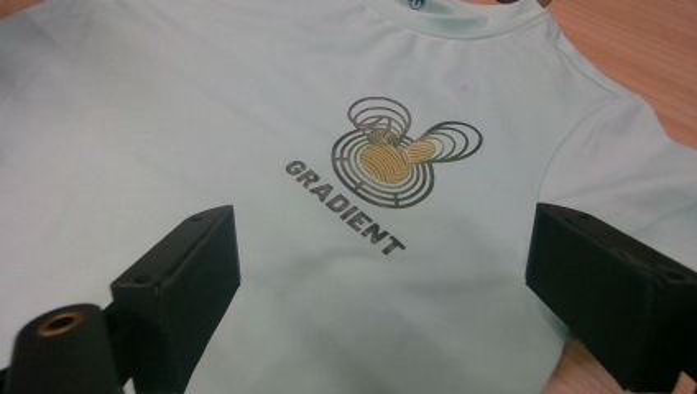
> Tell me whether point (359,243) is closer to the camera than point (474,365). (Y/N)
N
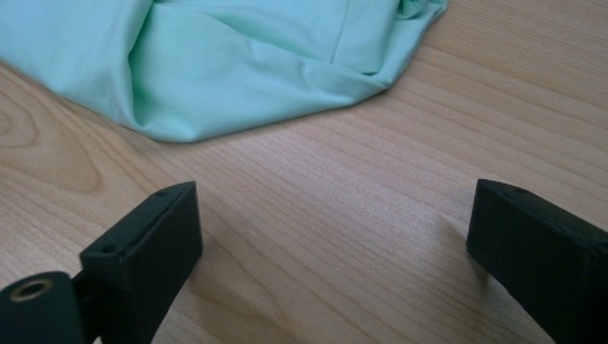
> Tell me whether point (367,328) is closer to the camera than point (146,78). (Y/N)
Y
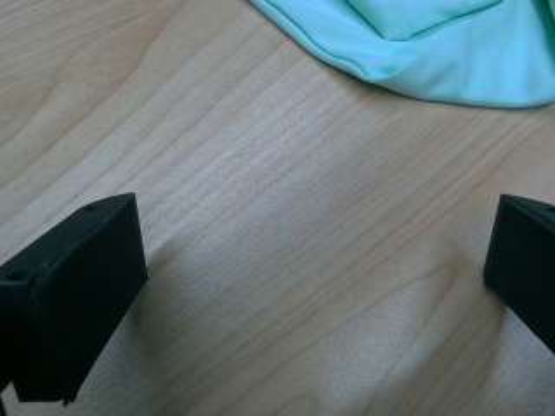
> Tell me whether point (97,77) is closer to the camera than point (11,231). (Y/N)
N
